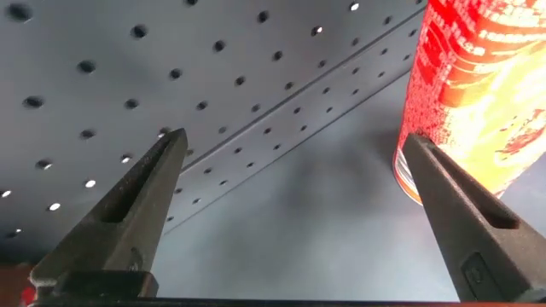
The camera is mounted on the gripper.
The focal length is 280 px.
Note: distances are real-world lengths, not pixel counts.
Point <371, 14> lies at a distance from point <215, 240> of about 18.8 centimetres.
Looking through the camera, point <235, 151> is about 19.5 centimetres away.
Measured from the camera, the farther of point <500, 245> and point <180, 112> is point <180, 112>.
